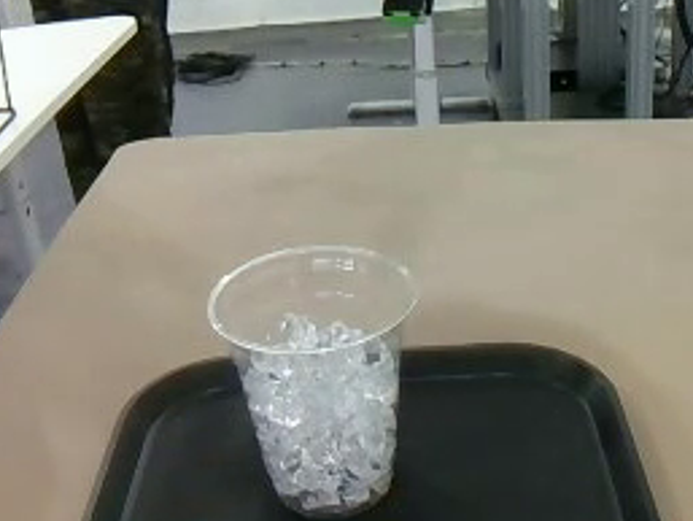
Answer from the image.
Would you say pixel x=672, y=238 or the cup at x=316, y=381 is farther from the camera?
1. pixel x=672, y=238 2. the cup at x=316, y=381
Answer:
1
Distance between the cup at x=316, y=381 and pixel x=427, y=68 please
1. 2089 centimetres 2. 969 centimetres 3. 208 centimetres 4. 449 centimetres
Answer:
3
What is the depth value of pixel x=632, y=298?
1. 61 centimetres 2. 289 centimetres 3. 132 centimetres
Answer:
1
I need to know which is nearer the camera, pixel x=632, y=263 or pixel x=510, y=52.
1. pixel x=510, y=52 2. pixel x=632, y=263
Answer:
2
Distance of pixel x=427, y=130 from the lens?
1. 254 centimetres 2. 88 centimetres 3. 430 centimetres 4. 150 centimetres
Answer:
2
How far does pixel x=12, y=144 lie from the point of view of this shot?
1. 180 centimetres 2. 46 centimetres 3. 23 centimetres 4. 91 centimetres
Answer:
4
Find the distance between pixel x=12, y=144 and pixel x=632, y=298.
1. 21 centimetres 2. 12 centimetres 3. 61 centimetres 4. 36 centimetres
Answer:
3
